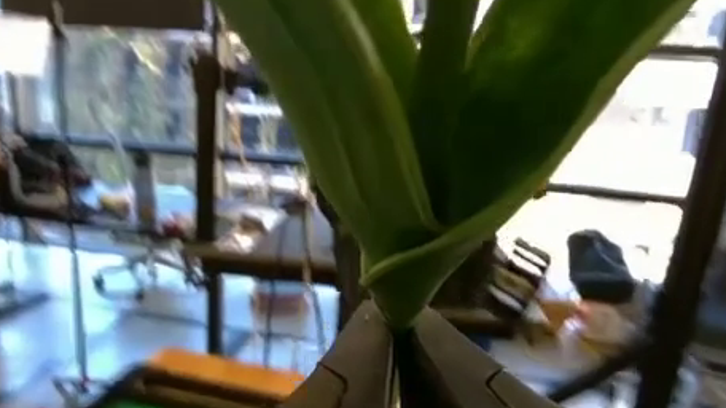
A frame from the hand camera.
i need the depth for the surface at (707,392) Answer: I'd estimate 243.2 cm.
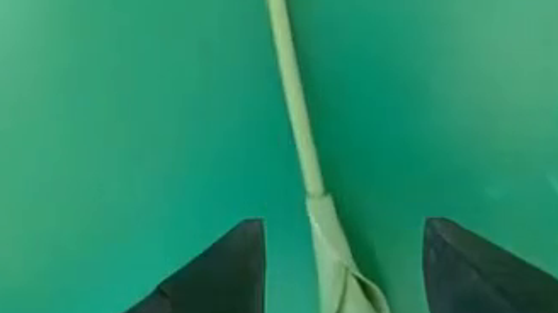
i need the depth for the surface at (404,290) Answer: I'd estimate 15.2 cm.
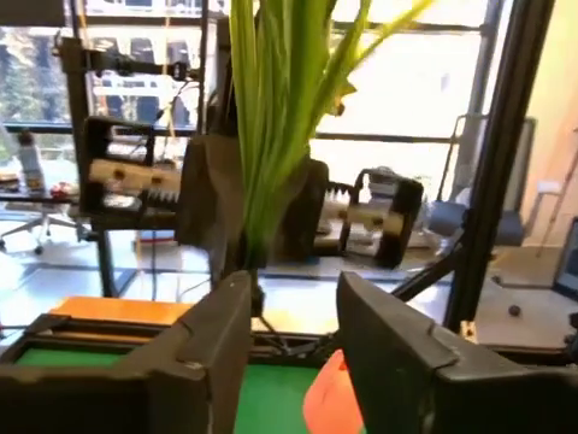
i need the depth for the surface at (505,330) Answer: I'd estimate 226.1 cm.
